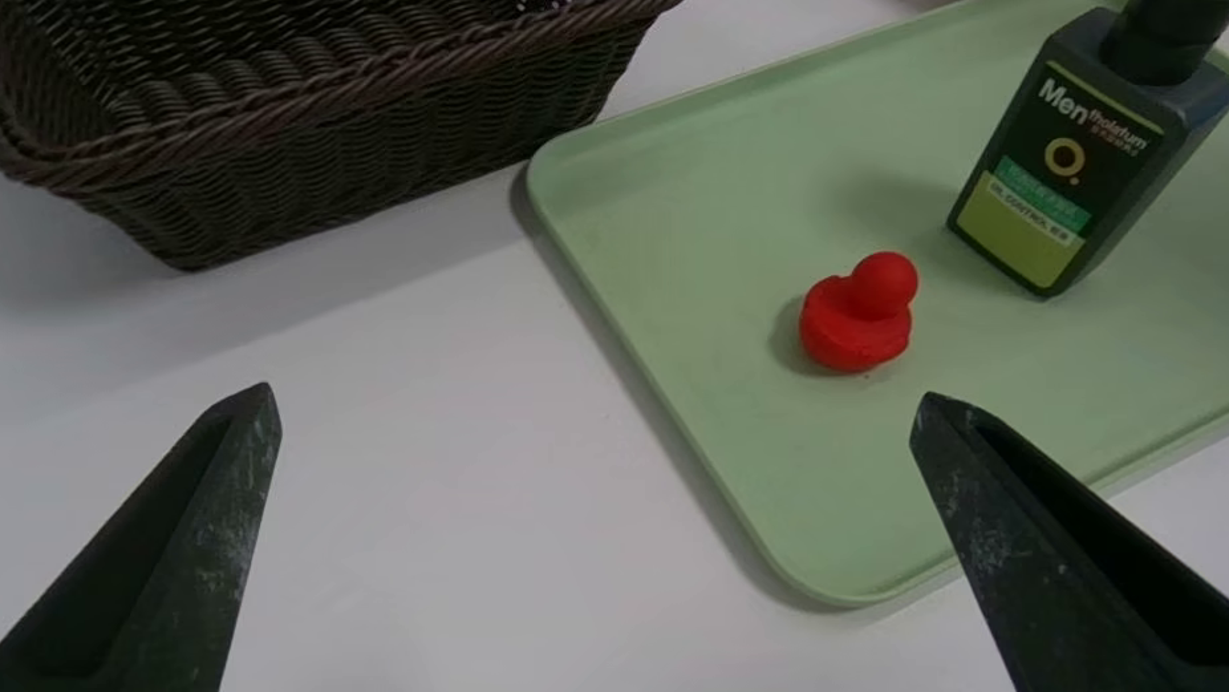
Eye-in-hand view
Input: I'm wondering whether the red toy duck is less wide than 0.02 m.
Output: no
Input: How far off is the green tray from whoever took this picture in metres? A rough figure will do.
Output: Somewhere near 0.42 m.
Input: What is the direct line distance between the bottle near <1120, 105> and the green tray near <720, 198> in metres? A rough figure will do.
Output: roughly 0.16 m
